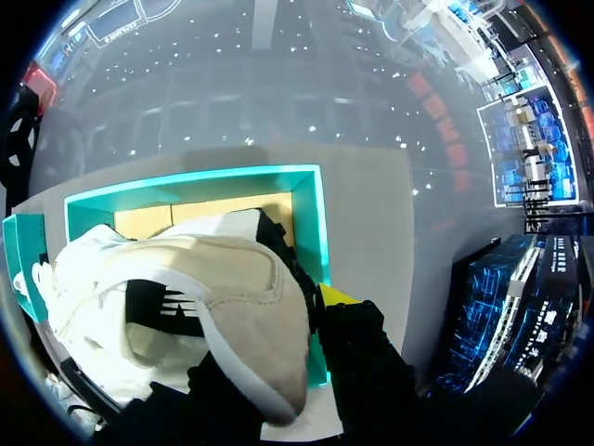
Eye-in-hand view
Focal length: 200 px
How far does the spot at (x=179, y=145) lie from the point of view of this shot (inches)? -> That's 11.7 inches.
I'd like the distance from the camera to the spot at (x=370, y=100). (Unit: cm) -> Maybe 38.8 centimeters.
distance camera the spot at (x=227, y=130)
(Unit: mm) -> Its depth is about 317 millimeters.
